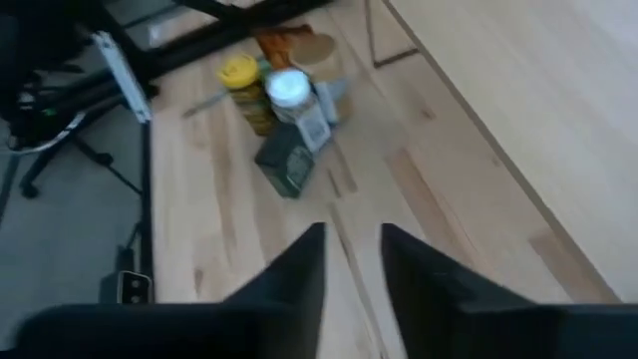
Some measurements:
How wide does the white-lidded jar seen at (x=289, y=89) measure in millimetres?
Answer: Roughly 48 millimetres
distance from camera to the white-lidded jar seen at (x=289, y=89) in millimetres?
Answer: Roughly 349 millimetres
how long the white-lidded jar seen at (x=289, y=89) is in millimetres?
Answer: Roughly 107 millimetres
